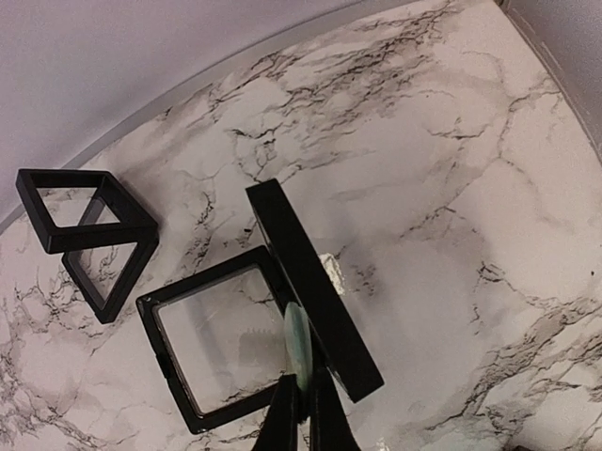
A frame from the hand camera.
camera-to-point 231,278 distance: 167 millimetres.
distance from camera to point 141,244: 179 millimetres.
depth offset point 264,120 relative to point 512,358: 60 millimetres.
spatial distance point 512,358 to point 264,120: 182 millimetres.
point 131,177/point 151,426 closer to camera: Point 151,426.
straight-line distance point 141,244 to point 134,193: 43 millimetres.
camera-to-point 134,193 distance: 200 millimetres.
